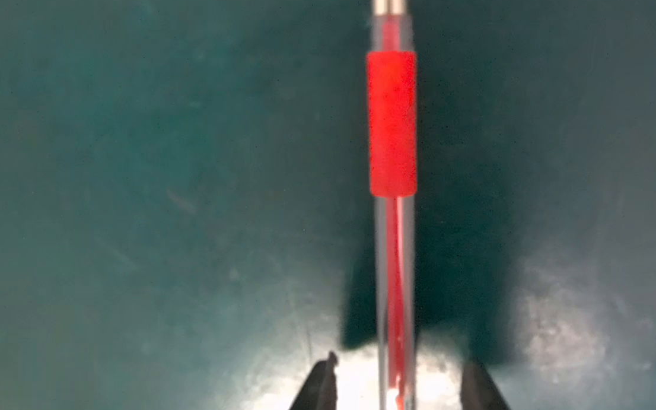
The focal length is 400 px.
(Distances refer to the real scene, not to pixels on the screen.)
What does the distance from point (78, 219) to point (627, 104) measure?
5.76 inches

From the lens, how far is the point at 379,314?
102 millimetres

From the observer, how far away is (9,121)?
123 mm

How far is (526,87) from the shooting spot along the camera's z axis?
87 millimetres

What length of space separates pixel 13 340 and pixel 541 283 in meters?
0.153

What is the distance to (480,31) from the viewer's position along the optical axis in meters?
0.087

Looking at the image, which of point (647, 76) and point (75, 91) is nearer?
point (647, 76)

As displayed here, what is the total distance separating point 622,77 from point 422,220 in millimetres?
57

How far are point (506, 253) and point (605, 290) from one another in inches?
1.02

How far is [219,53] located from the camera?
0.340 feet

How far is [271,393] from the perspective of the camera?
123mm

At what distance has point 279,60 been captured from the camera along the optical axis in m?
0.100

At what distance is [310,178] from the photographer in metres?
0.105

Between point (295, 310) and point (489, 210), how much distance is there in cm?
5.8

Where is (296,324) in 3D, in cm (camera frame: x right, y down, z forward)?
(-0.8, 3.0, 11.6)

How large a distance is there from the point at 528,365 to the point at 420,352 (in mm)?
28

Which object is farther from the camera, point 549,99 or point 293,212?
point 293,212

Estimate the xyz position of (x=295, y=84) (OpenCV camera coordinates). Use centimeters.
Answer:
(-0.8, -2.9, 10.1)

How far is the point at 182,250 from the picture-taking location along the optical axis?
119 millimetres

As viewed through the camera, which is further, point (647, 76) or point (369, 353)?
point (369, 353)

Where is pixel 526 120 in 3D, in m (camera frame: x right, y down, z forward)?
(0.048, -0.019, 0.089)
